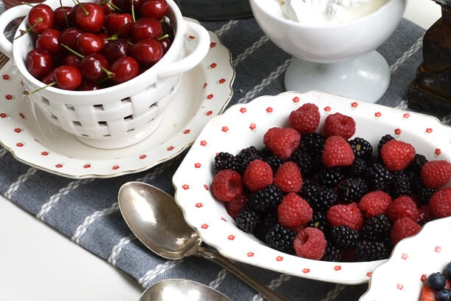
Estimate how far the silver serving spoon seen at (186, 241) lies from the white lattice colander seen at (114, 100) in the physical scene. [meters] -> 0.118
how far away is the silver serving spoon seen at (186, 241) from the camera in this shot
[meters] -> 1.334
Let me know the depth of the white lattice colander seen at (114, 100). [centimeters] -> 133.7
